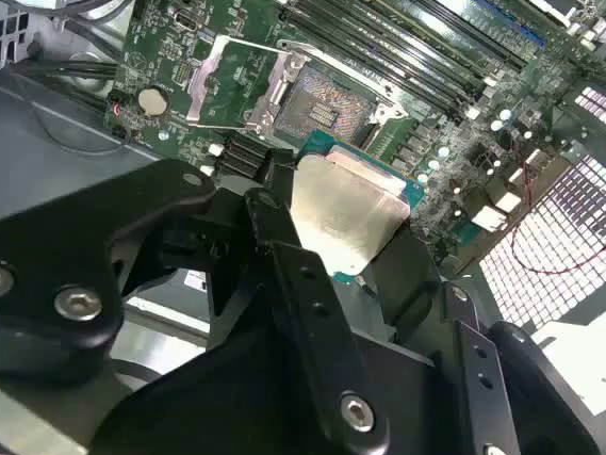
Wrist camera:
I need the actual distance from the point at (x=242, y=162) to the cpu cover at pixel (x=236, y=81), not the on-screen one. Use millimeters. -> 62 millimeters
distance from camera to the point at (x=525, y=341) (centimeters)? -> 10.7 centimeters
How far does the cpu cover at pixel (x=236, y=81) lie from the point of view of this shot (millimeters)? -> 300 millimeters
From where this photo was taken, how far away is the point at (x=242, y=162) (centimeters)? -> 33.4 centimeters
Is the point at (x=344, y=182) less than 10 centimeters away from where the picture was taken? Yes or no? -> No
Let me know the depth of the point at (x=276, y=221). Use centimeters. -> 10.4 centimeters
